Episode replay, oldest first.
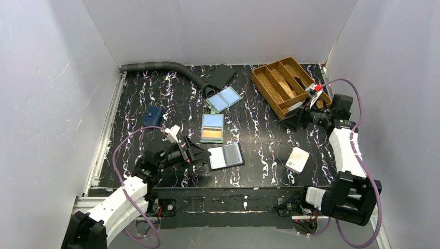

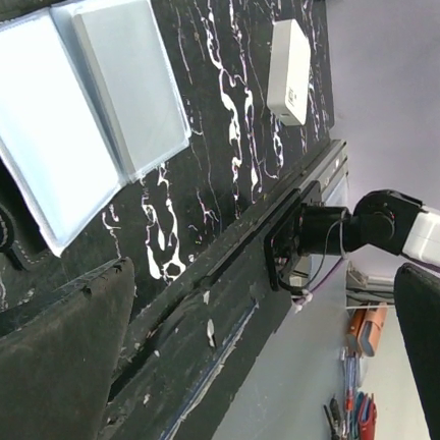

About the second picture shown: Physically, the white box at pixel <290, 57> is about 11 centimeters in length.
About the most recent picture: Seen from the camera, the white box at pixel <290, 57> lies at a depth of 48 centimeters.
